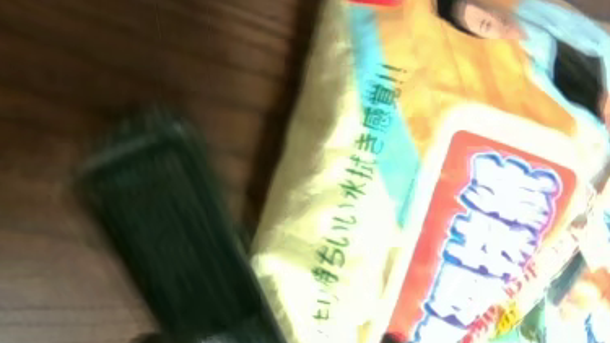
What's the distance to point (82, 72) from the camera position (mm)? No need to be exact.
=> 137 millimeters, roughly.
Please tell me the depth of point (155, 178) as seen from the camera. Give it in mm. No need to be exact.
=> 137 millimeters.
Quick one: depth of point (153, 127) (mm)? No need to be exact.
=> It's roughly 142 millimeters from the lens.
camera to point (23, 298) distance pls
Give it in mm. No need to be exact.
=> About 132 millimeters.
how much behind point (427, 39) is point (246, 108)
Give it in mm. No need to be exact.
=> By about 25 millimeters.
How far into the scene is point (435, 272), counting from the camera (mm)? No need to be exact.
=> 142 millimeters from the camera.
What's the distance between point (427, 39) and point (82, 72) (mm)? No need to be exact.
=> It's about 92 millimeters.
